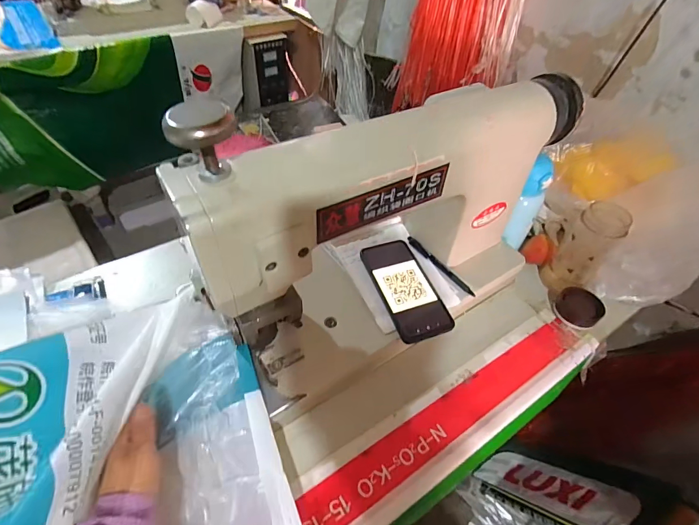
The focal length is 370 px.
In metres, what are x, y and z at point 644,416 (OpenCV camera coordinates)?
(0.650, 0.338, 0.824)

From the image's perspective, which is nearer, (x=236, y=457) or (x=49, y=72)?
(x=236, y=457)

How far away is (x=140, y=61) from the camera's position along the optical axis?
1269 millimetres

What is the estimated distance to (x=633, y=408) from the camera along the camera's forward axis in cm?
85.6

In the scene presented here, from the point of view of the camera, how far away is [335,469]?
43.7 centimetres

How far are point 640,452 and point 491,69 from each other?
936 mm

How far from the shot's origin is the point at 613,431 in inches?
35.20

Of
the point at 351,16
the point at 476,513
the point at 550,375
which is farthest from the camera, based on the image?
the point at 351,16

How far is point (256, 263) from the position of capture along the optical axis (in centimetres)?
33.6

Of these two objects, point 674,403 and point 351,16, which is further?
point 351,16

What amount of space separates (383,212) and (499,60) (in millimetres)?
740

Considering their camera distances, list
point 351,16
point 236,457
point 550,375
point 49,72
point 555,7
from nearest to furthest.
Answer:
point 236,457
point 550,375
point 555,7
point 49,72
point 351,16

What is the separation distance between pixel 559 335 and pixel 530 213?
0.196 meters

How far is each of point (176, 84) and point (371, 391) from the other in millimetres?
1379

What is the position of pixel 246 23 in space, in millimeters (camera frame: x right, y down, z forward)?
(-386, -898, 1404)

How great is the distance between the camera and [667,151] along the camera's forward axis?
2.419 feet

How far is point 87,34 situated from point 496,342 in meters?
1.454

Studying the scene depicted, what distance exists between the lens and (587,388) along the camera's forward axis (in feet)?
3.274

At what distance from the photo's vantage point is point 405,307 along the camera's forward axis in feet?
1.689

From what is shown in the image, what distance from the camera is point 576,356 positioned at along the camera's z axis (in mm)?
549

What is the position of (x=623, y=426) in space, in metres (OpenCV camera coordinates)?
(0.638, 0.382, 0.870)

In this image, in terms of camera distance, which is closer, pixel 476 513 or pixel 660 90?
pixel 660 90

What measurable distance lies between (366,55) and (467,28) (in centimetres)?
52.3
